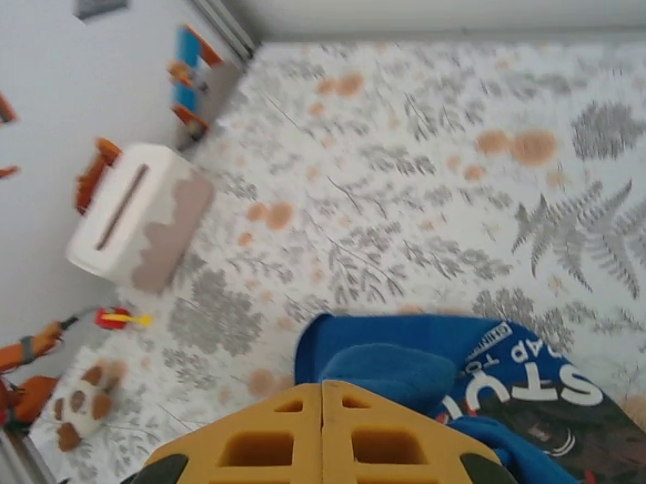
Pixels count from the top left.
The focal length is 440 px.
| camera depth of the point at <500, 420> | 32.1 cm |
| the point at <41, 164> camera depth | 60.6 cm |
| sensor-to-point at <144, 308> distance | 60.5 cm |
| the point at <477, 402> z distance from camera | 33.3 cm |
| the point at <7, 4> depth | 53.2 cm |
